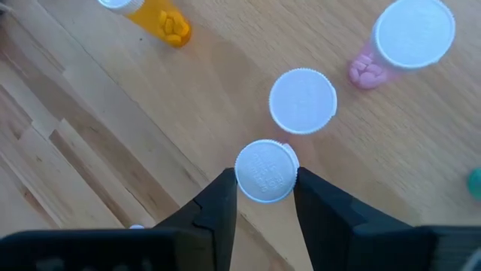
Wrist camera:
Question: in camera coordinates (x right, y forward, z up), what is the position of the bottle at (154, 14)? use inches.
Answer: (-1.9, 5.1, 2.6)

